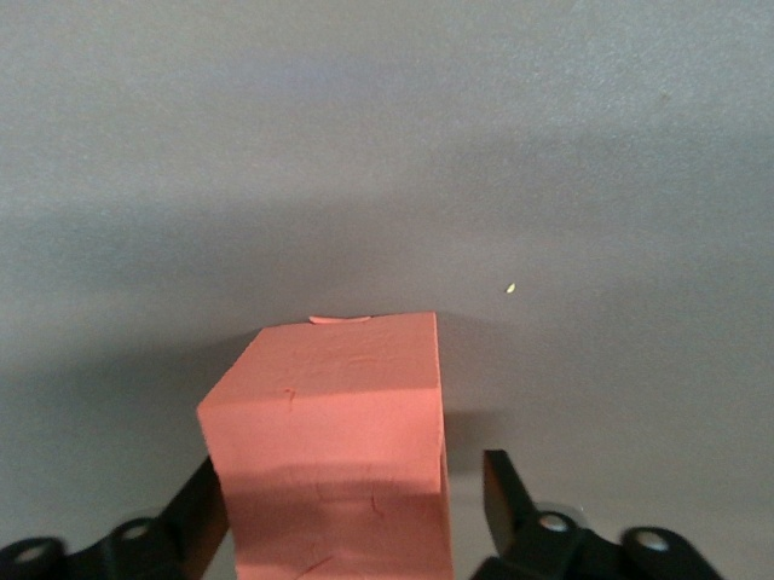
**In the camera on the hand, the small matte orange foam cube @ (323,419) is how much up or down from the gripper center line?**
34 mm up in the tool frame.

